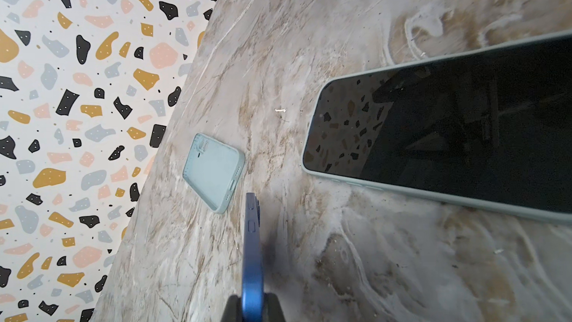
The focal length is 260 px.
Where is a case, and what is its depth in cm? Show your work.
Position in the image: (214, 163)
Edge pixels: (200, 197), (222, 143)
Size in the image = √((222 - 200)² + (197 - 143)²) = 58 px
True size ≈ 7.4 cm
Depth = focal length · true size / size in the image = 260 · 7.4 / 58 = 33.2 cm
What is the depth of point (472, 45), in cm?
14.4
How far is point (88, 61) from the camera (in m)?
0.536
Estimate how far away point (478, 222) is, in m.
0.120
